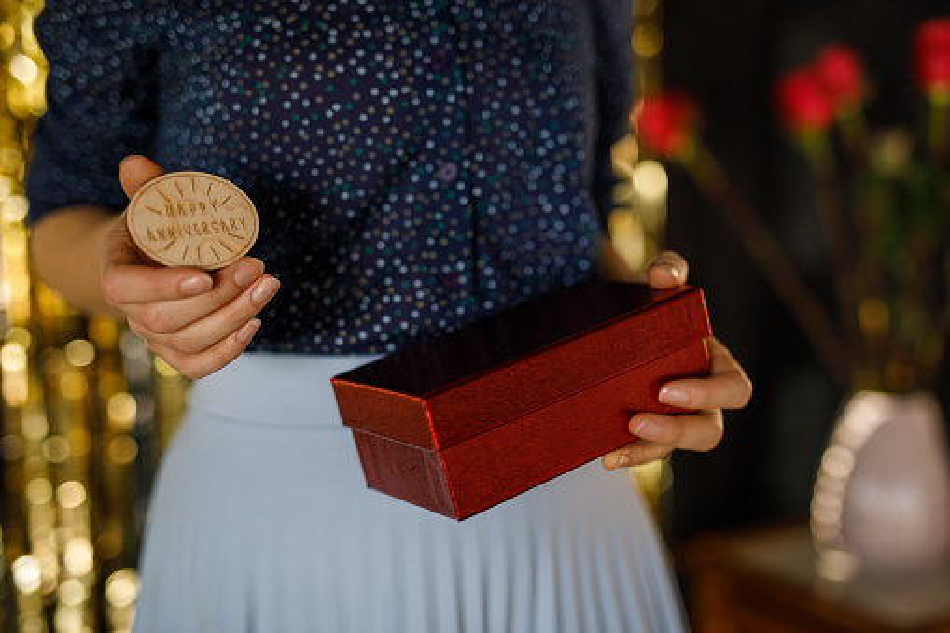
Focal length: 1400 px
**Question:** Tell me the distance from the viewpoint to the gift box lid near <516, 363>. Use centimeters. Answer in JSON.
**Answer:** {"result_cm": 63.6}

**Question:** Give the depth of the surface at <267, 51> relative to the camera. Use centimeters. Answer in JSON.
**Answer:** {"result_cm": 69.2}

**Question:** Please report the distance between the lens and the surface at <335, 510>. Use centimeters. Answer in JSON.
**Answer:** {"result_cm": 69.2}

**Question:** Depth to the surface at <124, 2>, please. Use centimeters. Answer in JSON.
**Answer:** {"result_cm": 69.9}

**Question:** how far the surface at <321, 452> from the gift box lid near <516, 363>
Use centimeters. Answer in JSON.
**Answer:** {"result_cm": 12.5}

